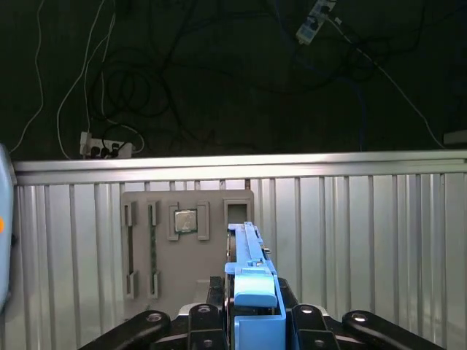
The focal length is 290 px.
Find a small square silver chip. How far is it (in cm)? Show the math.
Position in the image: (186, 219)
Opposite edges: (174, 221), (196, 221)
Span in pixels = 196 - 174 = 22 px
Actual span ≈ 3.3 cm
Depth = focal length × actual span / span in pixels = 290 × 3.3 / 22 = 43.5 cm
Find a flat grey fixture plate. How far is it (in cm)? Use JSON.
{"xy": [147, 292], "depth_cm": 44.8}
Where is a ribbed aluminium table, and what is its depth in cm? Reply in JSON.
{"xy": [365, 241], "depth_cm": 46.8}
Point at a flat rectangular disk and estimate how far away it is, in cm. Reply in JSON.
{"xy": [248, 249], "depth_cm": 17.8}
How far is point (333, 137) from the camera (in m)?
1.305
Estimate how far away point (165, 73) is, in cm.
128.6
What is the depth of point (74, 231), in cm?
45.9
